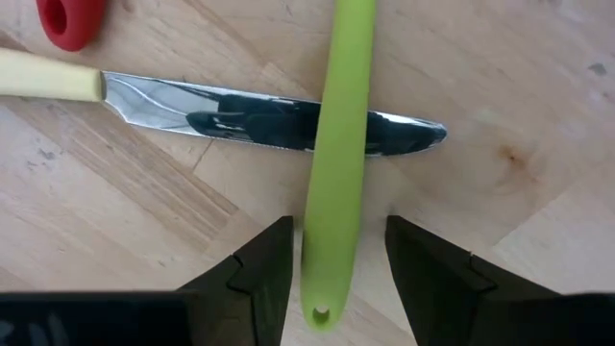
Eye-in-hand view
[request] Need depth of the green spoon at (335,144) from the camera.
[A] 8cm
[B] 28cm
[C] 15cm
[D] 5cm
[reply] A
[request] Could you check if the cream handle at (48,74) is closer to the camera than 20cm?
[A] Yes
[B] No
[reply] A
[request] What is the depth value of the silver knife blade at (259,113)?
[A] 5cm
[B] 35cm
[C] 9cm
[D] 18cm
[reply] C
